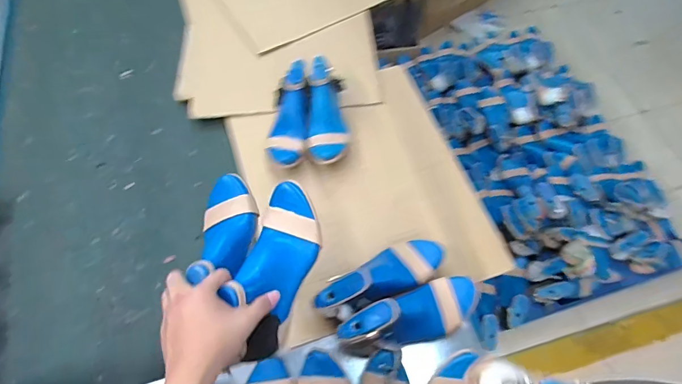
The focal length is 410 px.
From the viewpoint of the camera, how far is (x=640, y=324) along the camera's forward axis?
4.997ft

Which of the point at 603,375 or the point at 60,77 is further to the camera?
the point at 603,375

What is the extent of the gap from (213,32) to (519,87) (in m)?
1.331

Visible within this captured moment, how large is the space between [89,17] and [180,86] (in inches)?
19.53

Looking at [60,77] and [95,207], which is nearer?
[95,207]

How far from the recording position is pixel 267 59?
3.460 feet

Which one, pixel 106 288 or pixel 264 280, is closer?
pixel 264 280

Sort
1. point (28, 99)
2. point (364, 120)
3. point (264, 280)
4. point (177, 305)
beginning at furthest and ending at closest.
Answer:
point (28, 99) > point (364, 120) > point (264, 280) > point (177, 305)

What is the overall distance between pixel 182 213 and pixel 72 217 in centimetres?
21.6

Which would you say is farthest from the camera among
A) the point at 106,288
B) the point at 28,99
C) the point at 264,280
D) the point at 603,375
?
the point at 603,375

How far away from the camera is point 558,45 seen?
2243 mm

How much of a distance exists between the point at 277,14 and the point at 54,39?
651mm

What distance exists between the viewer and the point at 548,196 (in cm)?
140.4

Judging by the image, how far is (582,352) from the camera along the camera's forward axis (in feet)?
5.611

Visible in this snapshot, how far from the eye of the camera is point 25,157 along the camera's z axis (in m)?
0.937

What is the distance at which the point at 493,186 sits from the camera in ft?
5.091

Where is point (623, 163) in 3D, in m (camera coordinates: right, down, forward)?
(1.092, -0.110, 1.594)

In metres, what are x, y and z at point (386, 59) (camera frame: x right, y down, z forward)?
(0.215, -0.627, 1.949)

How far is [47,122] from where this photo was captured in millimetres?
991

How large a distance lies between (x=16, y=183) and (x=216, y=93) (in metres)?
0.473

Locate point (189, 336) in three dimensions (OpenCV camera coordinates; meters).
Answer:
(-0.161, 0.153, 0.439)

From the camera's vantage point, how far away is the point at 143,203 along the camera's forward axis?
35.54 inches

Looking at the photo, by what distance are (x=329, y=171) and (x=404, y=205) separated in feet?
0.563
